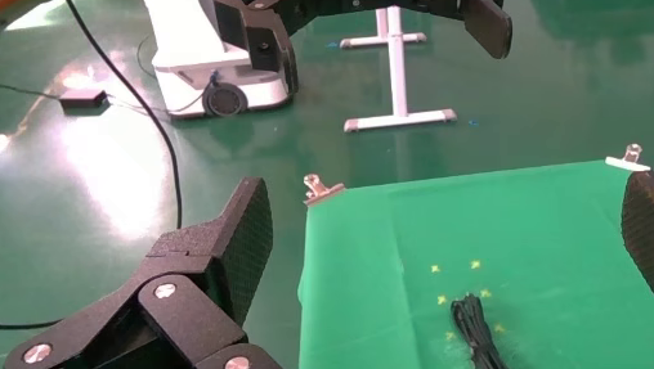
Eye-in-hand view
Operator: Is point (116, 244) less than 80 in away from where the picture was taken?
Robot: Yes
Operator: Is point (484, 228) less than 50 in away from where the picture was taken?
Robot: Yes
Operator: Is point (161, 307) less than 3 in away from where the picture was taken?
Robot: No
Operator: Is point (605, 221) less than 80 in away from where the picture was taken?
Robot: Yes
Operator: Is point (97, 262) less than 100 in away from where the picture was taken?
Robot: Yes
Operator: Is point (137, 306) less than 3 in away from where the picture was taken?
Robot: No
